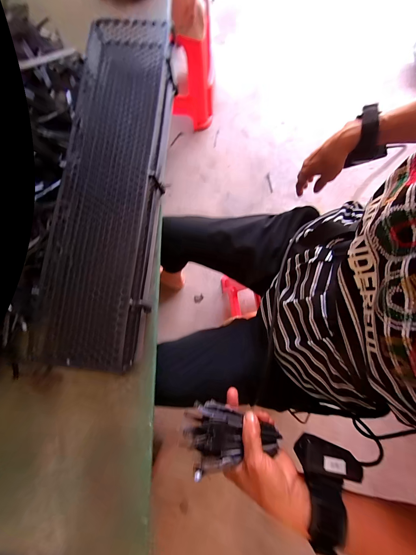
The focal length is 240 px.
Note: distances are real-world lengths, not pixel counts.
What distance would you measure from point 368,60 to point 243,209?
0.95 meters

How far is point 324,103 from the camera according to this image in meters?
1.33

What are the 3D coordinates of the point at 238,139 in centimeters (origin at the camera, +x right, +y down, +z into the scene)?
(14.0, -63.2, 108.3)

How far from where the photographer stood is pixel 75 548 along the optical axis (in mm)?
367

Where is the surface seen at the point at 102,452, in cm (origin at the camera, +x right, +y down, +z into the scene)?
(-18.4, 30.4, 41.2)

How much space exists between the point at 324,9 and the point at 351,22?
0.23m

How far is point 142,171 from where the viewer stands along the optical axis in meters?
0.37

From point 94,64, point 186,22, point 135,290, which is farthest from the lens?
point 186,22

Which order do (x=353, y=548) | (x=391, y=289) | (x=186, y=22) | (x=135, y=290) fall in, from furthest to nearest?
1. (x=186, y=22)
2. (x=135, y=290)
3. (x=353, y=548)
4. (x=391, y=289)

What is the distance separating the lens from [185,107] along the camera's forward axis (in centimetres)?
98.7

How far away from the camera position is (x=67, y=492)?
376mm

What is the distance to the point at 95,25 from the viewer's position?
1.378 ft

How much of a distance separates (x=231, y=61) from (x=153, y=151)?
112.9 centimetres

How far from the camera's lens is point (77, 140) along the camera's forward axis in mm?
399

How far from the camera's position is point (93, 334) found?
34.0 centimetres

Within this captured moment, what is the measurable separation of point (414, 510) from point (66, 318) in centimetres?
47.2

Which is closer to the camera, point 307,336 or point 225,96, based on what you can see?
point 307,336

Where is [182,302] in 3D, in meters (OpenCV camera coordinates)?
(-0.109, 0.108, 1.002)

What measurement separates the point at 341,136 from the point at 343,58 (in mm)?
1146

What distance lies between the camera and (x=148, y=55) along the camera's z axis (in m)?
0.42

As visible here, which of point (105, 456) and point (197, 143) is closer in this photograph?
point (105, 456)

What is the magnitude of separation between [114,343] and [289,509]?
10.98 inches

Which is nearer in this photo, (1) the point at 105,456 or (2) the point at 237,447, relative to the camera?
(2) the point at 237,447
